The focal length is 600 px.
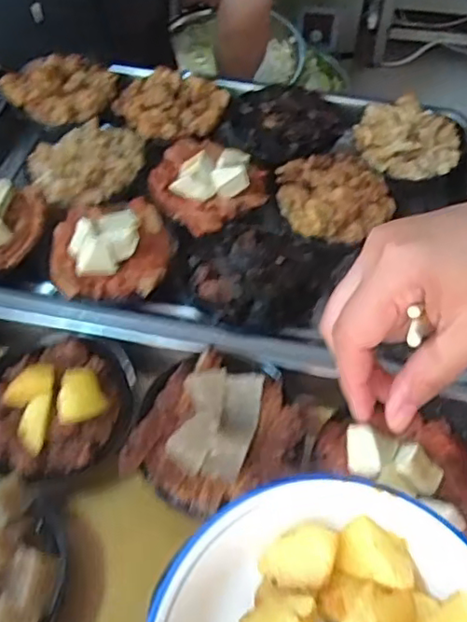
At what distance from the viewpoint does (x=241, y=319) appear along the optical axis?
1.817 ft

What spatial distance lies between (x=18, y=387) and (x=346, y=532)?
0.959 feet

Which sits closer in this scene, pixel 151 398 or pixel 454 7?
pixel 151 398

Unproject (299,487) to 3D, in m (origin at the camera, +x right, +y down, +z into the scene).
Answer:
(0.031, 0.082, 0.294)

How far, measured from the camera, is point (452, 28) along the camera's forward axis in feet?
6.588

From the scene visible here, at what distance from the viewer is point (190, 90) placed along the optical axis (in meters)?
0.721

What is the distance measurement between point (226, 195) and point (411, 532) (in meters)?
0.413

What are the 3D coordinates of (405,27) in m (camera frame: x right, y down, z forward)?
(0.611, -1.007, 2.024)

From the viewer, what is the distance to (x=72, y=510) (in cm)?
51.2

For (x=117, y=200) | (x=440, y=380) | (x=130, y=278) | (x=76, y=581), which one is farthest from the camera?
(x=117, y=200)

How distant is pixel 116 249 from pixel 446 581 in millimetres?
394

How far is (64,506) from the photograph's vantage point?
51.3cm

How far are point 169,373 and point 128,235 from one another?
0.475 ft

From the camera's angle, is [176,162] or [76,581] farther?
[176,162]

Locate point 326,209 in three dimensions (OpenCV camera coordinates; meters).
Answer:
(0.099, -0.108, 0.623)

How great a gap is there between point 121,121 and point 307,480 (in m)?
0.540

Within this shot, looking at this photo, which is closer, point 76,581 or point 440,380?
point 440,380

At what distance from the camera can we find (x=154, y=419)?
481 millimetres

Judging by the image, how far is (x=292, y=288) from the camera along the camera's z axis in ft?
1.822

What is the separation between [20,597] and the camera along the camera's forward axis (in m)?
0.420

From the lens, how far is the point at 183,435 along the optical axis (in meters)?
0.471

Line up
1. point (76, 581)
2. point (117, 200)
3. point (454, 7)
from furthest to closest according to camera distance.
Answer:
1. point (454, 7)
2. point (117, 200)
3. point (76, 581)

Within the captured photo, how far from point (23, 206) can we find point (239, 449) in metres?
0.352
